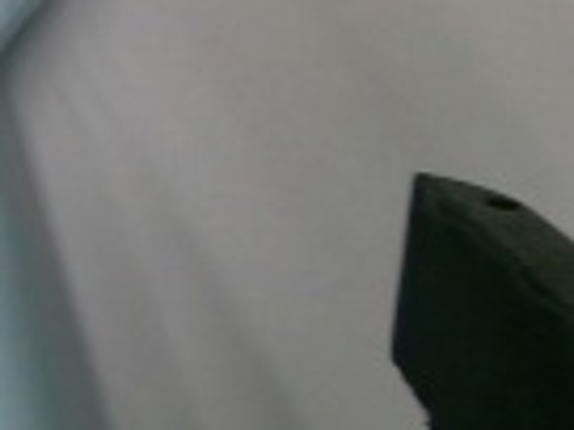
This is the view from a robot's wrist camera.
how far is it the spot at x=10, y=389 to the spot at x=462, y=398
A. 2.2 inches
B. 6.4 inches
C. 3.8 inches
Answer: C
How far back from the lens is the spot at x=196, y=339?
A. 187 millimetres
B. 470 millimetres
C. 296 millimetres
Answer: A
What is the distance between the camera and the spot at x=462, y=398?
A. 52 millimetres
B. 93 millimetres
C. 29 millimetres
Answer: B
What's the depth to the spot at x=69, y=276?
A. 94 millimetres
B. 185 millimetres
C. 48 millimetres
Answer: B
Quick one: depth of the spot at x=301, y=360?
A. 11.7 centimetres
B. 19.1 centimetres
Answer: B
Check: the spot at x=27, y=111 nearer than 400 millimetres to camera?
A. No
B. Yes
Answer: B
